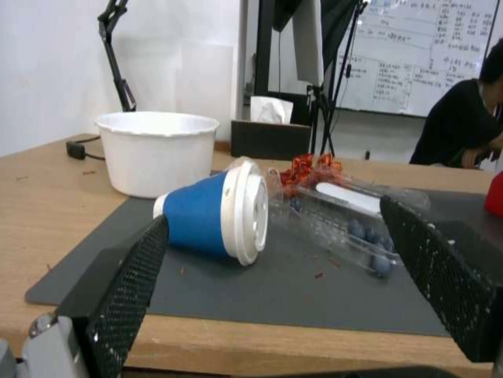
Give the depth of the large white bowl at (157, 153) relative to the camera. 402 mm
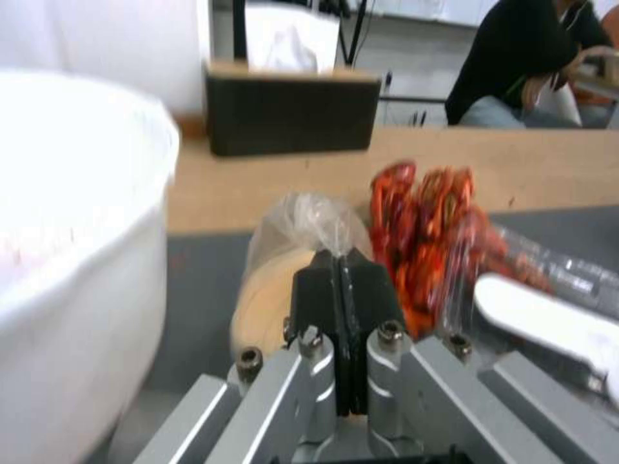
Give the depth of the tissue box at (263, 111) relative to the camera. 371 mm
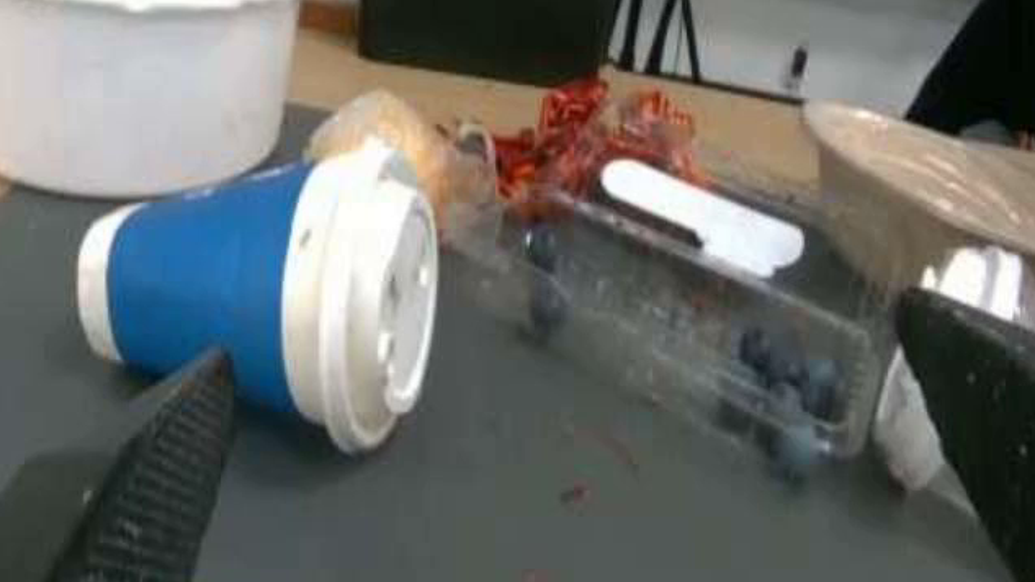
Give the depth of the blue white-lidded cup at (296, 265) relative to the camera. 262 mm
